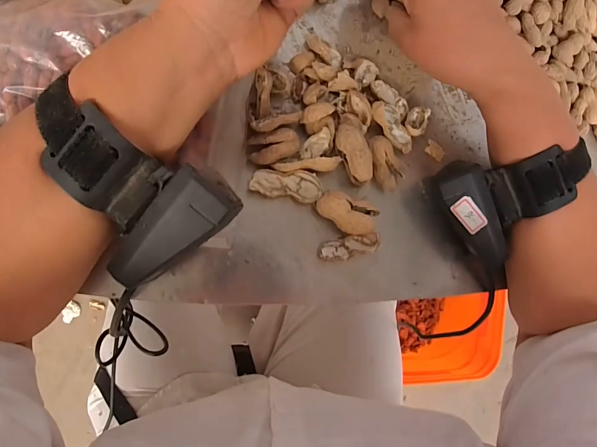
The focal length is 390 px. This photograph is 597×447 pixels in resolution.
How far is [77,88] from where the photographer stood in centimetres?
14.2

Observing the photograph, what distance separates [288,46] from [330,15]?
0.046m

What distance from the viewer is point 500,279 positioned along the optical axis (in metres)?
0.248

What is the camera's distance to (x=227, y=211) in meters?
0.170

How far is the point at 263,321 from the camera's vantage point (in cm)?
63.2

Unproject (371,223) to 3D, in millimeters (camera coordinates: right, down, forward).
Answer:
(43, 0, 227)

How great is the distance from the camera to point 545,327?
0.749ft

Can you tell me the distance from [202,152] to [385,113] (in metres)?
0.120

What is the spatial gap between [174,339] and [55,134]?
1.269 ft

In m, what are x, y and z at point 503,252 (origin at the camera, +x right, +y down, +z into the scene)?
(0.136, 0.022, 0.233)

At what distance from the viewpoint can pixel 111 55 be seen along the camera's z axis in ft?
0.463

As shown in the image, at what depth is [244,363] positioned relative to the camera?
0.549 metres

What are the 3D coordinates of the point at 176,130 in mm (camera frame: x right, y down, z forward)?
(-57, -43, 172)

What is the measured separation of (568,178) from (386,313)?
375mm

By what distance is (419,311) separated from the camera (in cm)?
98.7

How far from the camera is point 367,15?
0.268 meters

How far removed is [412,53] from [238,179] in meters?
0.133
